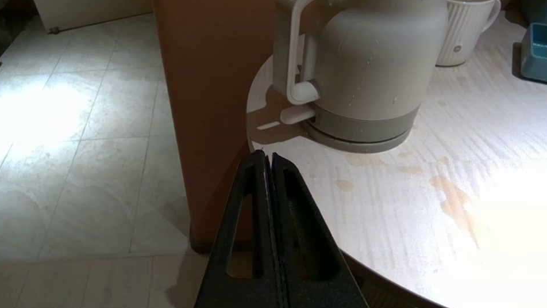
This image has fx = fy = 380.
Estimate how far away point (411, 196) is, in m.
0.395
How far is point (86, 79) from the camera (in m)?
2.110
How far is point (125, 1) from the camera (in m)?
2.583
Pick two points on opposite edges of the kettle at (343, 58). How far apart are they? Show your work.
Real size ≈ 16.2 cm
Edge pixels: (273, 55), (435, 62)
Size in the image = √((435 - 273)² + (62 - 55)²) = 162 px
